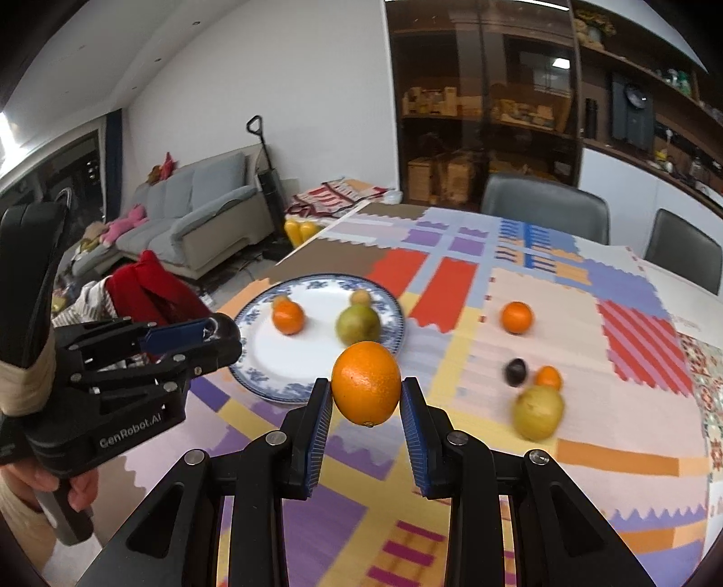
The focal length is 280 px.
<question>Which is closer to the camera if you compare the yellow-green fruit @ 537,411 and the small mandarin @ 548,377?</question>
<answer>The yellow-green fruit</answer>
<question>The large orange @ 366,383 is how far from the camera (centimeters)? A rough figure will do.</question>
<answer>Roughly 11 centimeters</answer>
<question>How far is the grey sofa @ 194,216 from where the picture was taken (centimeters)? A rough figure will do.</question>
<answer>Roughly 145 centimeters</answer>
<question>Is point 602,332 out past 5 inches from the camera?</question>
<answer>Yes</answer>
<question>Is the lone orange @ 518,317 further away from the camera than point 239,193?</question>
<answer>No</answer>
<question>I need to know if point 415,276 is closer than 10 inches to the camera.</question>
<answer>No</answer>
